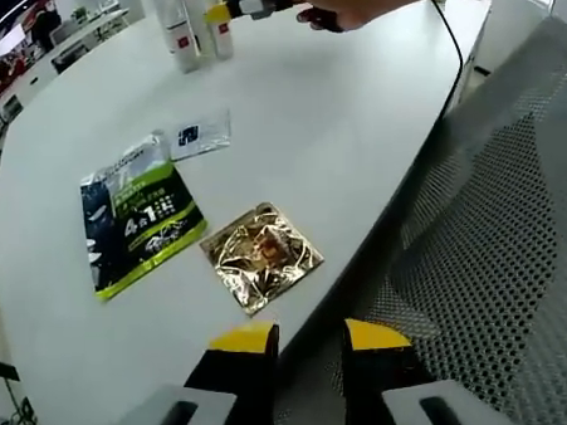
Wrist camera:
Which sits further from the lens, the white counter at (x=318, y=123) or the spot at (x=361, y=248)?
The white counter at (x=318, y=123) is further away.
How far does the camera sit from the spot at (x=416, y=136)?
I'd estimate 22.1 centimetres.
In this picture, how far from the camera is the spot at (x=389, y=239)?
I'd say 18.8 centimetres.
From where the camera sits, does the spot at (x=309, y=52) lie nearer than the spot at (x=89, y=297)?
No.
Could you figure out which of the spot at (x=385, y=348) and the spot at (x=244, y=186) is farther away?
The spot at (x=244, y=186) lies farther out.
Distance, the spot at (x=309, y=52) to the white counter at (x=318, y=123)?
17.5 centimetres or so.
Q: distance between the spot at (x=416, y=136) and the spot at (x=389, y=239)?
Around 10.8 centimetres, point to point.
